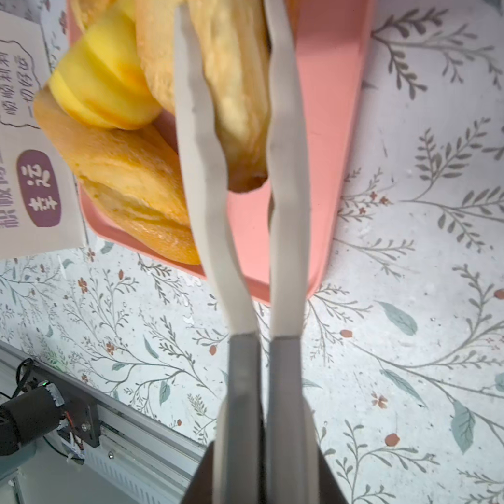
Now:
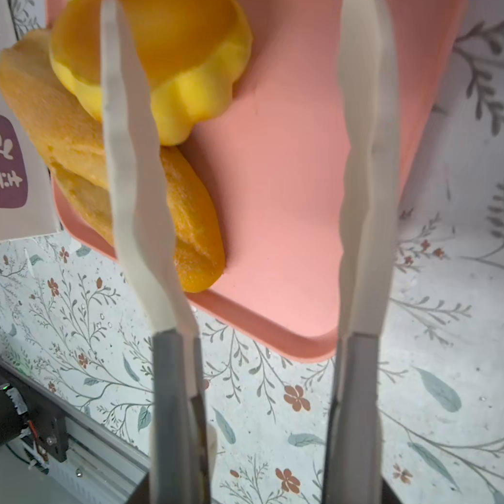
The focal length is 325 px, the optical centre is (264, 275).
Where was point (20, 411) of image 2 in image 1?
[58, 403]
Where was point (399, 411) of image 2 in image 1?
[369, 343]
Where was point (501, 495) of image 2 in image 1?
[459, 403]
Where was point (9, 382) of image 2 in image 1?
[48, 379]
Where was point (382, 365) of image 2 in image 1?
[352, 304]
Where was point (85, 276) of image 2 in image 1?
[109, 271]
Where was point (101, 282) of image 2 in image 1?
[122, 273]
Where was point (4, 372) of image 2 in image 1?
[43, 372]
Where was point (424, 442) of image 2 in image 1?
[393, 367]
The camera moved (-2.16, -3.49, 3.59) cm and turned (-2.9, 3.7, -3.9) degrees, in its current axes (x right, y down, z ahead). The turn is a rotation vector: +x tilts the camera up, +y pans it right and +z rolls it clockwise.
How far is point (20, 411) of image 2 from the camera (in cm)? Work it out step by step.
In image 1: (58, 403)
Lens distortion: small, but non-square pixels can throw off triangulation
Depth ≈ 40.7 cm
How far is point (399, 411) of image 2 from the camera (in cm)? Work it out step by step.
In image 1: (369, 343)
Lens distortion: small, but non-square pixels can throw off triangulation
Depth ≈ 17.5 cm
